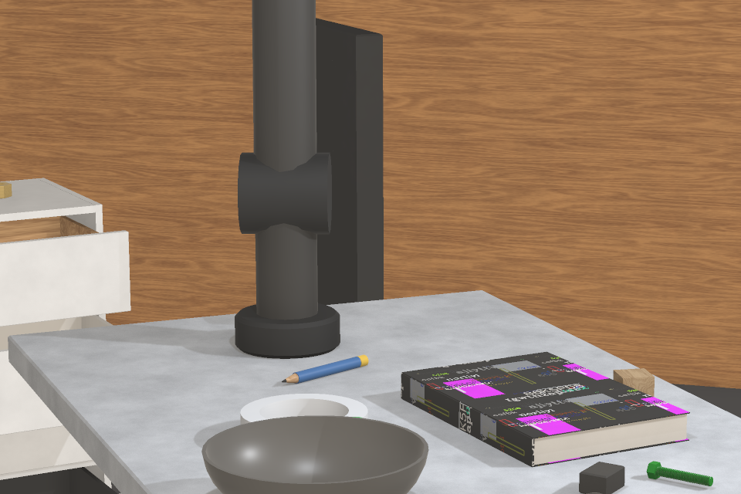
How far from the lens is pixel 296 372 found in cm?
187.7

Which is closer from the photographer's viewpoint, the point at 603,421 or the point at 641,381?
the point at 603,421

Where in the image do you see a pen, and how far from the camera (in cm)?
(327, 370), 189.8 cm

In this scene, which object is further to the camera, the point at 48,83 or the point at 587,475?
the point at 48,83

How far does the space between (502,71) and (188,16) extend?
796 mm

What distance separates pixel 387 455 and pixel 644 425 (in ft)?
0.797

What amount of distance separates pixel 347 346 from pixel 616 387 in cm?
34.3

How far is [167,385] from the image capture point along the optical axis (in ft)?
6.152

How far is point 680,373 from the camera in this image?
4724mm

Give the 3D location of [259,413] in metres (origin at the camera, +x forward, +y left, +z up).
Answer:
(1.700, 0.094, -0.141)

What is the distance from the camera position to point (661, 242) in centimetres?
467.5

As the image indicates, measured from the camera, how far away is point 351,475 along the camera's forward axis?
157.2cm

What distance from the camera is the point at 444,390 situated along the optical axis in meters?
1.761

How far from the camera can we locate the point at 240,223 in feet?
6.431

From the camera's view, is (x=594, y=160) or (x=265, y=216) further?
(x=594, y=160)

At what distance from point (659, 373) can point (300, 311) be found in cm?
286.9

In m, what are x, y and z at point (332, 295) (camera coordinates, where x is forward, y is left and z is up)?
(4.649, 0.088, -0.112)

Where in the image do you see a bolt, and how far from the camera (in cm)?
[678, 475], 158.6 cm

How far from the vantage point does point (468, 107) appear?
15.584 feet
